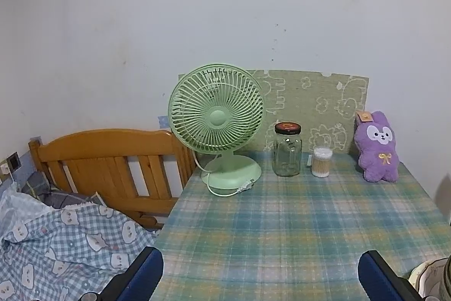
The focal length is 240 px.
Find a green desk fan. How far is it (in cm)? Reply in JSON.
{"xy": [215, 111], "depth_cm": 46.6}
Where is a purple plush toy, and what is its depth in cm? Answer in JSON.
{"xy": [374, 137], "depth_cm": 62.7}
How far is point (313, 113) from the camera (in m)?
0.708
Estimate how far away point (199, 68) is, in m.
0.428
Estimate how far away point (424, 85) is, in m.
0.613
